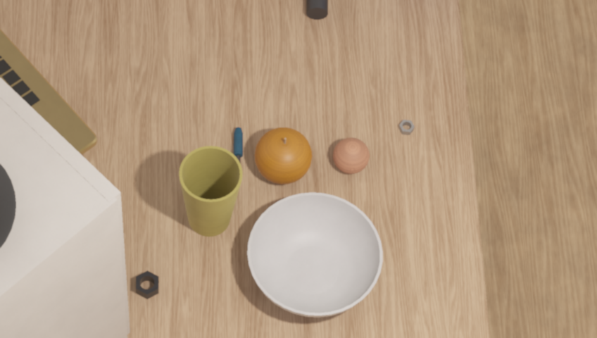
The bowl @ (315, 254) and the nut @ (408, 124) sit about 0.2 m from each other.
The depth at the bowl @ (315, 254) is 1.9 m.
Relative to the camera, the ball @ (350, 155) sits at a depth of 1.9 m.
The plug @ (238, 143) appears at a camera distance of 1.9 m.
The depth at the spot at pixel (82, 146) is 1.9 m.
Looking through the camera, the spot at pixel (307, 308) is about 1.8 m away.
The camera's distance to the spot at pixel (363, 240) comes out to 1.9 m.
The estimated depth of the spot at pixel (373, 258) from the camera is 1.8 m.
